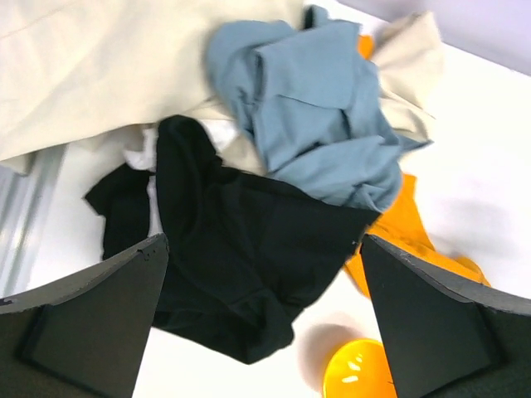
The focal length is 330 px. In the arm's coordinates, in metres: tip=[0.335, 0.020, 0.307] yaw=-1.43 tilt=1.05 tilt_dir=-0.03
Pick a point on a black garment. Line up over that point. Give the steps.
Black garment: pixel (249, 249)
Spot straight below the gripper: (213, 248)
Gap right in the picture ≈ 0.037 m
Gap up in the picture ≈ -0.001 m
Picture right, in the arm's axes = (cos(yaw), sin(yaw)) = (cos(-1.43), sin(-1.43)) = (0.140, -0.990)
Picture up, in the arm's axes = (-sin(yaw), cos(yaw)) = (0.990, 0.140)
Move = gap right · picture right + gap up · picture up = 0.037 · (0.140, -0.990) + (-0.001) · (0.990, 0.140) = (0.004, -0.037) m
Target = tip + move = (0.335, 0.020) + (0.004, -0.037) = (0.339, -0.017) m
Length of the move = √(0.004² + (-0.037)²) = 0.037 m
Lined up already (within 0.02 m)? 0.037 ≥ 0.02, so no
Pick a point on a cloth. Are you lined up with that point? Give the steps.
Cloth: pixel (404, 236)
Spot straight below the gripper: (213, 248)
Gap right in the picture ≈ 0.303 m
Gap up in the picture ≈ 0.019 m
Picture right, in the arm's axes = (cos(yaw), sin(yaw)) = (cos(-1.43), sin(-1.43)) = (0.140, -0.990)
Picture up, in the arm's axes = (-sin(yaw), cos(yaw)) = (0.990, 0.140)
Move = gap right · picture right + gap up · picture up = 0.303 · (0.140, -0.990) + 0.019 · (0.990, 0.140) = (0.061, -0.297) m
Target = tip + move = (0.335, 0.020) + (0.061, -0.297) = (0.396, -0.277) m
Length of the move = √(0.061² + (-0.297)²) = 0.303 m
Lined up (within 0.02 m)? 0.303 ≥ 0.02, so no
